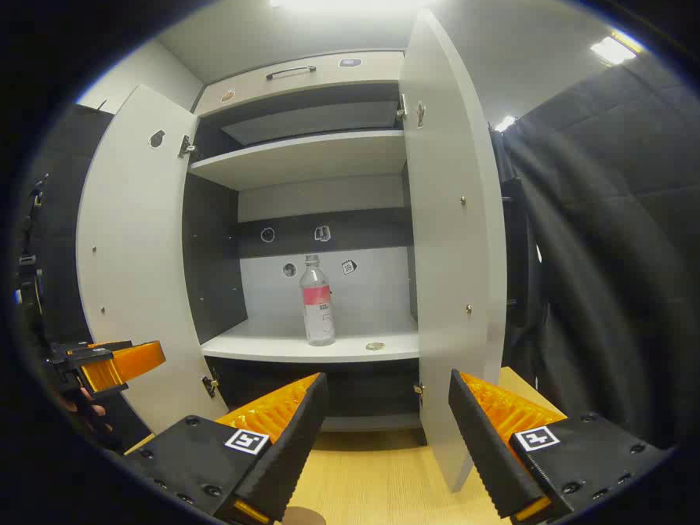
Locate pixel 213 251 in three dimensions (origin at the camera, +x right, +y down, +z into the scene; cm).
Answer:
(-32.6, -3.3, 53.3)

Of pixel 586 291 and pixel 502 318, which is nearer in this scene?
pixel 502 318

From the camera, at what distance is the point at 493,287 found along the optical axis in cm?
14.6

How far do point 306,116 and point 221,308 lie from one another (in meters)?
0.554

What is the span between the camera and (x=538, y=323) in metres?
0.773

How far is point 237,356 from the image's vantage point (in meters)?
0.422

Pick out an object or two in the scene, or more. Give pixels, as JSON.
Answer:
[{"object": "coaster", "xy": [301, 519]}]

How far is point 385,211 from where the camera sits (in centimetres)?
61.2

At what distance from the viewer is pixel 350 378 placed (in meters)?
0.615

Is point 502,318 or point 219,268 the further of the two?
point 219,268

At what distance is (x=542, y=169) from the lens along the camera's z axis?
0.712 meters

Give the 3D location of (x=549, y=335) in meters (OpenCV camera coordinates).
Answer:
(0.770, 0.326, 0.712)

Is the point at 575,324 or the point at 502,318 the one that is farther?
the point at 575,324

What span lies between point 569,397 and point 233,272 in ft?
4.026

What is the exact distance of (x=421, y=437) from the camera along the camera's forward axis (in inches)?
18.36

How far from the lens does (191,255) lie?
0.450 metres

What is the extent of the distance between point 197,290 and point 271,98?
1.567 feet

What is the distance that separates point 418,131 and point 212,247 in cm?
50.4
